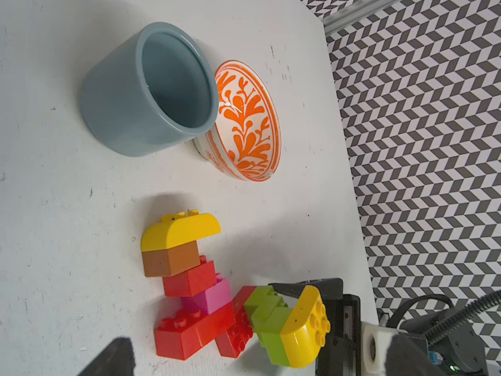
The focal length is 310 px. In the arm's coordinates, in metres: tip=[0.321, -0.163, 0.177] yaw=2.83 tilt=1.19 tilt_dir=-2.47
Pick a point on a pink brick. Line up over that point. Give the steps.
Pink brick: pixel (206, 302)
Spot straight below the gripper: (26, 331)
Offset right in the picture ~ 0.122 m
Offset up in the picture ~ 0.017 m
Picture right, in the arm's axes = (cos(yaw), sin(yaw)) = (cos(2.83), sin(2.83)) = (-0.952, 0.307)
Picture up, in the arm's axes = (-sin(yaw), cos(yaw)) = (-0.307, -0.952)
Move = offset right * picture right + offset up * picture up = 0.122 * (-0.952, 0.307) + 0.017 * (-0.307, -0.952) = (-0.121, 0.021) m
Target = tip + move = (0.321, -0.163) + (-0.121, 0.021) = (0.200, -0.142) m
Distance to move = sqrt((-0.121)**2 + 0.021**2) = 0.123 m
Lined up already (within 0.02 m)? 0.123 >= 0.02, so no
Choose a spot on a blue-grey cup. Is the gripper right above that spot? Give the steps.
Blue-grey cup: pixel (148, 102)
Spot straight below the gripper: (26, 331)
Offset right in the picture ~ 0.010 m
Offset up in the picture ~ 0.123 m
Picture right, in the arm's axes = (cos(yaw), sin(yaw)) = (cos(2.83), sin(2.83)) = (-0.952, 0.307)
Picture up, in the arm's axes = (-sin(yaw), cos(yaw)) = (-0.307, -0.952)
Move = offset right * picture right + offset up * picture up = 0.010 * (-0.952, 0.307) + 0.123 * (-0.307, -0.952) = (-0.047, -0.114) m
Target = tip + move = (0.321, -0.163) + (-0.047, -0.114) = (0.274, -0.277) m
Distance to move = sqrt((-0.047)**2 + (-0.114)**2) = 0.123 m
Lined up (within 0.02 m)? 0.123 >= 0.02, so no
